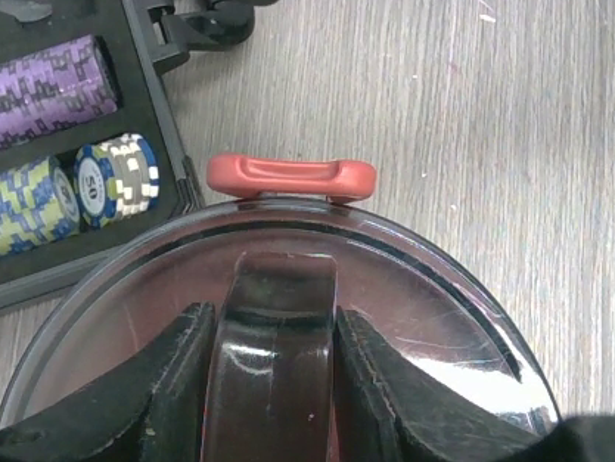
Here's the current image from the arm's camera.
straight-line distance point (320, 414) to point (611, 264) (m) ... 0.269
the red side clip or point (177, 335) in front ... point (177, 335)
